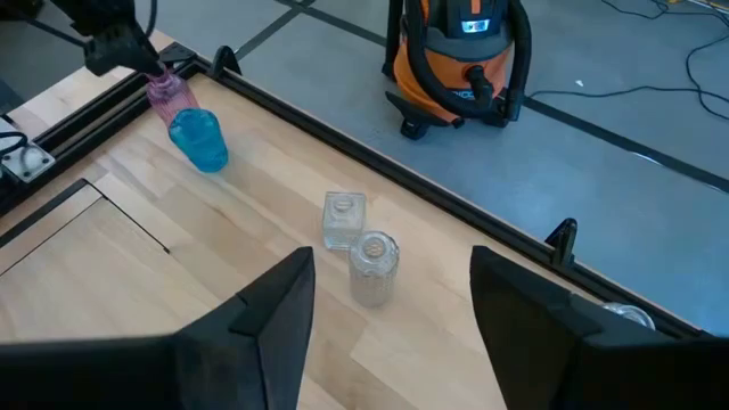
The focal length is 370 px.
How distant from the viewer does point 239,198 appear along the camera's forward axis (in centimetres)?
55.5

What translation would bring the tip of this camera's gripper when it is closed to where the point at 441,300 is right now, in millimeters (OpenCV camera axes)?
(91, 108, 368)

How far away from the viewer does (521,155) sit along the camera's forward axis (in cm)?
164.1

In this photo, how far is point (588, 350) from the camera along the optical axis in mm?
59

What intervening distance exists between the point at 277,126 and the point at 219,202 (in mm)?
163

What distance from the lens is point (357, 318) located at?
1.532ft

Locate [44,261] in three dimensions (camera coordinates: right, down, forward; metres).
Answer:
(-0.304, 0.057, 0.349)

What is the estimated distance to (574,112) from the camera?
177.9 cm

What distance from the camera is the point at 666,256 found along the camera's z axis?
1.39m

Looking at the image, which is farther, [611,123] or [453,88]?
[611,123]

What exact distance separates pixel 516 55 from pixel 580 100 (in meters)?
0.68

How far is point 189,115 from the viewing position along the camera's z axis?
1.696ft

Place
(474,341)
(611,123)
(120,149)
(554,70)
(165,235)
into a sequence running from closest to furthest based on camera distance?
1. (474,341)
2. (165,235)
3. (120,149)
4. (611,123)
5. (554,70)

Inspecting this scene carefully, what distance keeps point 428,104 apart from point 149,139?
1136 mm

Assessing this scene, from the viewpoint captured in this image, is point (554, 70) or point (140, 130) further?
point (554, 70)

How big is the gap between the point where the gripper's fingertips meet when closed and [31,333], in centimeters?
37.6

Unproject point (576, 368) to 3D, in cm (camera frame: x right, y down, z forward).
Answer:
(3.7, 2.9, 6.3)

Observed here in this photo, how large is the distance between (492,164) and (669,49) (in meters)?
1.35

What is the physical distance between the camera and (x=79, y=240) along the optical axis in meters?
0.36

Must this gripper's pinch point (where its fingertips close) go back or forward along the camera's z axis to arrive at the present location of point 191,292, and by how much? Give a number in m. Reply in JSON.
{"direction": "forward", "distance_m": 0.227}

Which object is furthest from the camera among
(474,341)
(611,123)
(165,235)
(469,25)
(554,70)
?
(554,70)

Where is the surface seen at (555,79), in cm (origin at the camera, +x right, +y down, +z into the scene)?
(99.5, -63.9, 189.9)

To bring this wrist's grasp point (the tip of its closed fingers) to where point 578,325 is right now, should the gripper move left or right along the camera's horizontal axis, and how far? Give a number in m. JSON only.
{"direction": "right", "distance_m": 0.026}

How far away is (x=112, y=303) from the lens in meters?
0.33

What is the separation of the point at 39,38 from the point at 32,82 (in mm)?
373

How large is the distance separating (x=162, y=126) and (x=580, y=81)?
6.535 feet

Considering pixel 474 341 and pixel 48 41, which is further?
pixel 48 41
